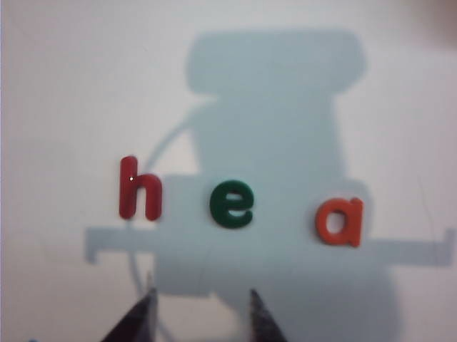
Right or left: which way to slide the gripper toward the dark red letter at <131, 182>?
left
Does the direction the gripper faces take it within 2.7 centimeters of the green letter at <221, 204>? (Y/N)
Y
Estimate how much forward motion is left before the fingertips draw level with the green letter at <221, 204>. Give it in cm. Number only.
6.5
Is the dark red letter at <131, 182> still farther away than 4 centimeters along the line the tool tip is pointing? (Y/N)
Y
